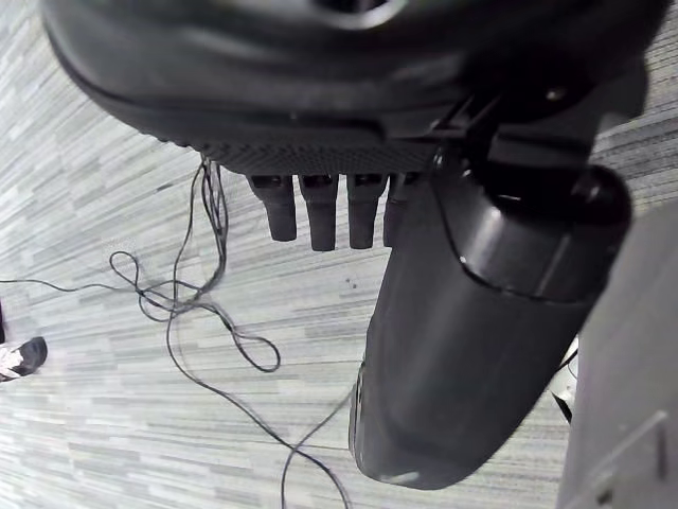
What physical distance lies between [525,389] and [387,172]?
6.1cm

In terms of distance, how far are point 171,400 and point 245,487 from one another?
32.9 cm

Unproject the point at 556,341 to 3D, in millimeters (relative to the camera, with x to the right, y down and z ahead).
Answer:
(36, 13, 57)

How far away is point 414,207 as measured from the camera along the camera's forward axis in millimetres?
67

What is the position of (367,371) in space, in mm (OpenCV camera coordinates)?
(5, 35, 107)

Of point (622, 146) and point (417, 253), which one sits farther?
point (622, 146)

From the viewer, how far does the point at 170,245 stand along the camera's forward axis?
848mm

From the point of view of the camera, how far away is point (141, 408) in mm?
1023

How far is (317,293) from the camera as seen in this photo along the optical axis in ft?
2.17

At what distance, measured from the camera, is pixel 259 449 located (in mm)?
806

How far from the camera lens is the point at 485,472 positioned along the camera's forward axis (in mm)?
551

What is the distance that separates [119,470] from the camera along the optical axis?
1144 millimetres

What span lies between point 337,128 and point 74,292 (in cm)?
141.5

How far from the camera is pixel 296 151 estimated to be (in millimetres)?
72

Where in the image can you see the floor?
(107, 403)

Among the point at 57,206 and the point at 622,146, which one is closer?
the point at 622,146

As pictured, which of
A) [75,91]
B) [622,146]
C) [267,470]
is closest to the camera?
[622,146]

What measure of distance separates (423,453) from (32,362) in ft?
5.75
